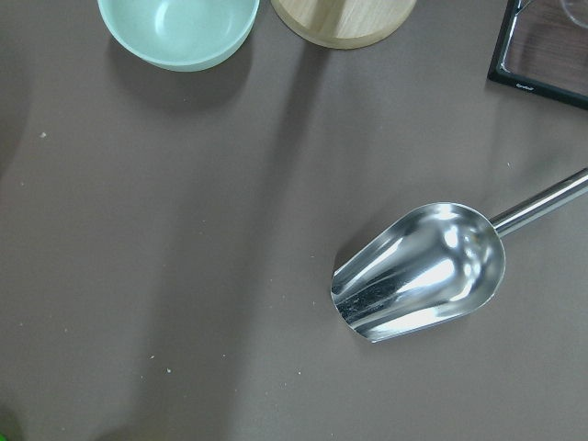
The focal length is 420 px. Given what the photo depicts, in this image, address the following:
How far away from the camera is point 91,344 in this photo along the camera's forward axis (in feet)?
1.26

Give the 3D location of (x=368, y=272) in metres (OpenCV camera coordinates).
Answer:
(0.065, 0.047, 0.373)

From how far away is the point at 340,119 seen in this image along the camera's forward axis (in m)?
0.40

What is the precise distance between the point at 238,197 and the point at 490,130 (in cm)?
24.6

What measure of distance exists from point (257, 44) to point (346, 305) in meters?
0.26

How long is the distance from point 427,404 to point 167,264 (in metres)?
0.27

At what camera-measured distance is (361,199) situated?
0.40 m

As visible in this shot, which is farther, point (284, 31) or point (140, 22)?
point (284, 31)

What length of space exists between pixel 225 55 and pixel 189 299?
0.710ft

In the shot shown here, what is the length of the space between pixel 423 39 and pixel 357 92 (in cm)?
8.1

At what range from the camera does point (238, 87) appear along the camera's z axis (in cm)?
40.1

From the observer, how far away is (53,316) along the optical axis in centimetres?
38.4

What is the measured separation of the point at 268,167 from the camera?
0.40 metres

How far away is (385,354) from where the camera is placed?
386mm

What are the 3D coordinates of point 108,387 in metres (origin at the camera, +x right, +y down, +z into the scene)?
(-0.167, 0.151, 0.381)

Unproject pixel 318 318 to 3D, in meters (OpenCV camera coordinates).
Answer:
(0.021, 0.091, 0.387)

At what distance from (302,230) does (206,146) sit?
11.9 cm

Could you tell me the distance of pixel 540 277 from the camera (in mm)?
392

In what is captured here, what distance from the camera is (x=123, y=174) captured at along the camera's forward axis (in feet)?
1.29
